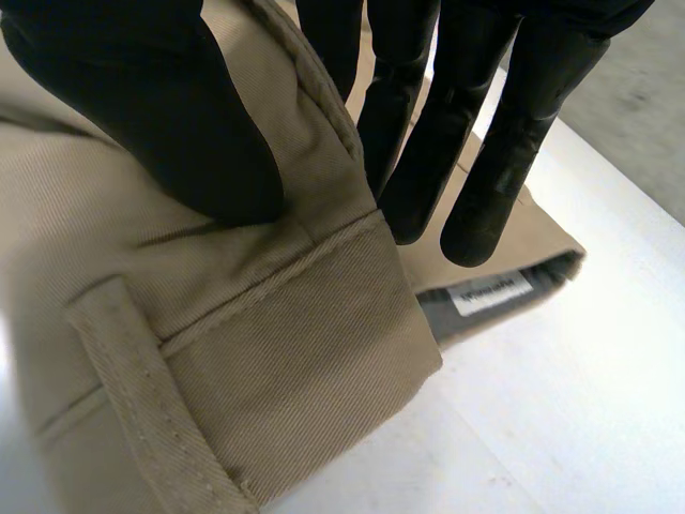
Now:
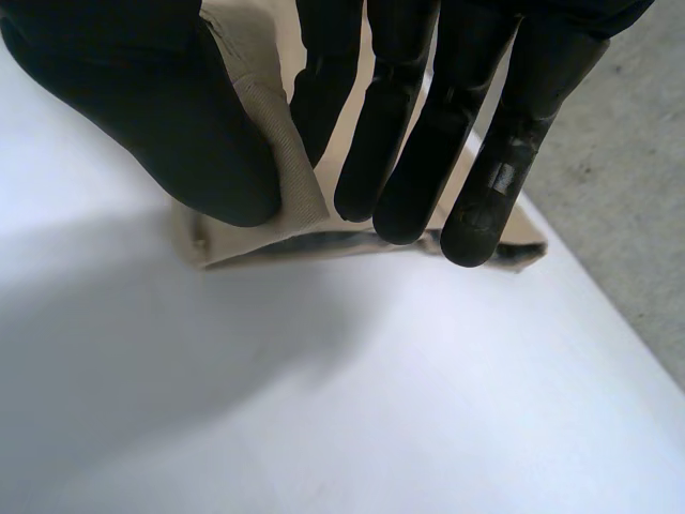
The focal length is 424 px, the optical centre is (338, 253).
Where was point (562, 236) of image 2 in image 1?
[619, 168]
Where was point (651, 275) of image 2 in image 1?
out of view
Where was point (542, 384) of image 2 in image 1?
[616, 297]
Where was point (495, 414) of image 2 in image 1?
[577, 320]
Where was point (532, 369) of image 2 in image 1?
[605, 285]
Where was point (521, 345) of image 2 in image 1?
[592, 266]
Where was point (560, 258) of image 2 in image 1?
[620, 188]
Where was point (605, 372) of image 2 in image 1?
[679, 285]
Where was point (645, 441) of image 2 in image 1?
out of view
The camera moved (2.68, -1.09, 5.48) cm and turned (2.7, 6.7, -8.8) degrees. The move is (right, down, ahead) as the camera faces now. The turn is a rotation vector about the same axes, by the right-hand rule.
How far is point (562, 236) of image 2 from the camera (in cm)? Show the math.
Same point in image 1: (619, 168)
Lens distortion: small
Without the rotation = (619, 168) rotated by (-2.7, -6.7, 8.8) degrees = (559, 231)
Shift in y = 231 − 236 = -5 px, too small to triangulate
Depth by eye ≈ 56.5 cm
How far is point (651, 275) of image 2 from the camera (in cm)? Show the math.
Same point in image 1: out of view, so can't triangulate
Depth by eye ≈ 51.6 cm
